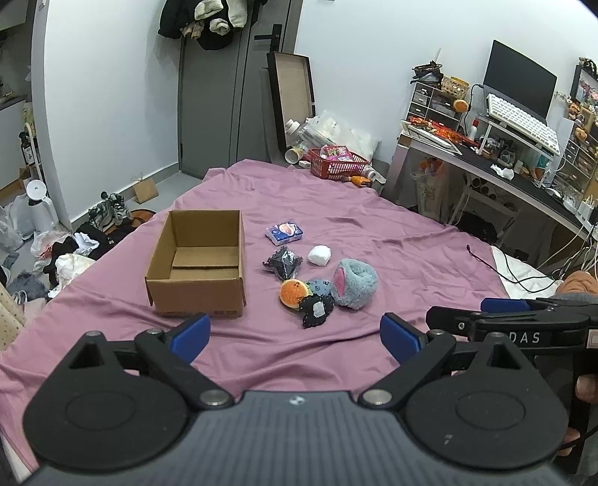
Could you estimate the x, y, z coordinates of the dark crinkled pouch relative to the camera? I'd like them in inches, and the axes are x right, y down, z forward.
(-1.0, 1.0, 20.8)
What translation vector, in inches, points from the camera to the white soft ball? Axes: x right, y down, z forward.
(1.8, 0.5, 21.8)
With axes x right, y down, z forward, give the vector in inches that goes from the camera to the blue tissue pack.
(-1.1, -1.5, 24.5)
